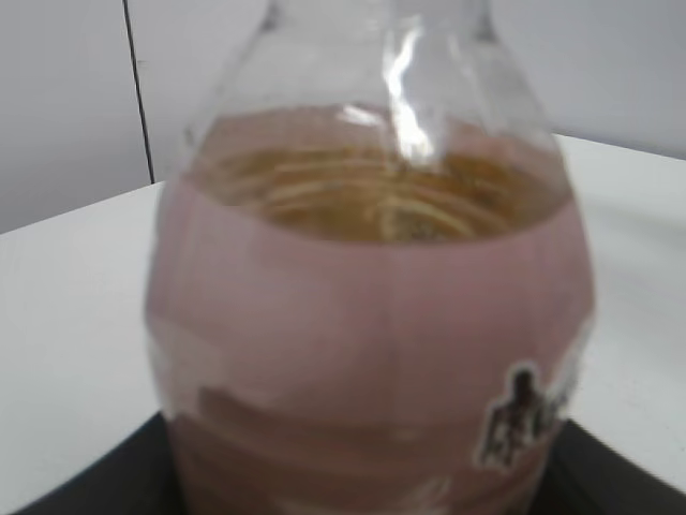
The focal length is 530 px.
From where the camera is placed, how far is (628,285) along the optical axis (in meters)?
0.354

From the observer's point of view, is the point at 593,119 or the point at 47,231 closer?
the point at 47,231

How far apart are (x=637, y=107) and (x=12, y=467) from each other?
2.119ft

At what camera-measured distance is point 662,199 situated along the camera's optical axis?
1.573 feet

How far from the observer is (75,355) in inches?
10.88

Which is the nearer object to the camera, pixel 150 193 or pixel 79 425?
pixel 79 425

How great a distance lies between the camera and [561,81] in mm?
641

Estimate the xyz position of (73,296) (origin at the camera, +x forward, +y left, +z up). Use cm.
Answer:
(32.1, 16.3, -3.4)

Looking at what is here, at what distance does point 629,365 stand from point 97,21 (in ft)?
1.655

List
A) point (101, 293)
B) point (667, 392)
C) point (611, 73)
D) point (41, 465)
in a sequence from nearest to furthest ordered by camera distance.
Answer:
1. point (41, 465)
2. point (667, 392)
3. point (101, 293)
4. point (611, 73)

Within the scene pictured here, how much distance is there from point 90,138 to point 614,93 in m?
0.566

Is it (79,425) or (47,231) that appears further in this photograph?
(47,231)

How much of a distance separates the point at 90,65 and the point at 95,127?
5.7 centimetres

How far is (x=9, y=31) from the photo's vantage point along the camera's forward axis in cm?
43.4

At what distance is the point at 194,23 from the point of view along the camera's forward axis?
0.560m

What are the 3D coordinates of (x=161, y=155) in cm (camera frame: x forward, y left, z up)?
(58.0, 19.9, 9.3)

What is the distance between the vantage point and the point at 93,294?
324 mm

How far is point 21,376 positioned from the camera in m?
0.262

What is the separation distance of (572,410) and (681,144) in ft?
1.483

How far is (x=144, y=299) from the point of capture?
33.8 centimetres

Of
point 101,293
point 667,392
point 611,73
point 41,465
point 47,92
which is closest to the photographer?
point 41,465

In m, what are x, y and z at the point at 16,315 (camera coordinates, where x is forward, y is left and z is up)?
(0.303, 0.186, -0.043)

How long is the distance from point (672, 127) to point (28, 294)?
0.626m
